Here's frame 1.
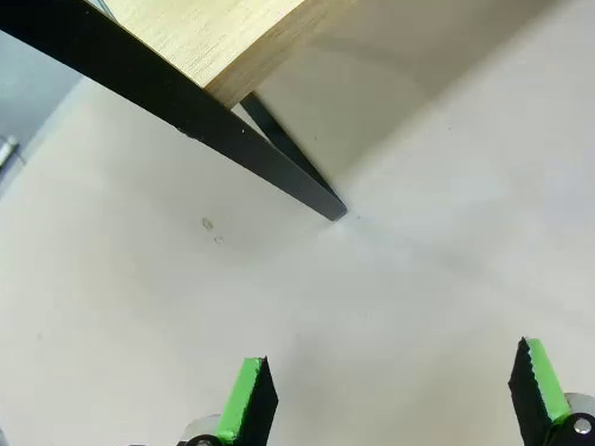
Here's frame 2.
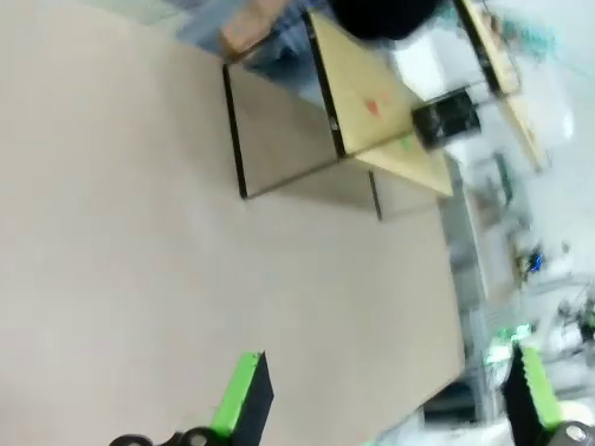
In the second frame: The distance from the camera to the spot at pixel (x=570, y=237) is two thousand nine hundred millimetres.
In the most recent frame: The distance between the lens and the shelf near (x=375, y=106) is five hundred seventy millimetres.
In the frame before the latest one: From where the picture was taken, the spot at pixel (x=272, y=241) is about two hundred fifty-two millimetres away.
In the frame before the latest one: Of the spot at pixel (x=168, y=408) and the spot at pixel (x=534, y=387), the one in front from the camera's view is the spot at pixel (x=534, y=387).
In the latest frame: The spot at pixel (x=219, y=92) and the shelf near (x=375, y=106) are two hundred sixteen millimetres apart.
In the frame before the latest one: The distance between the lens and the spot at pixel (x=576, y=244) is two hundred one millimetres.
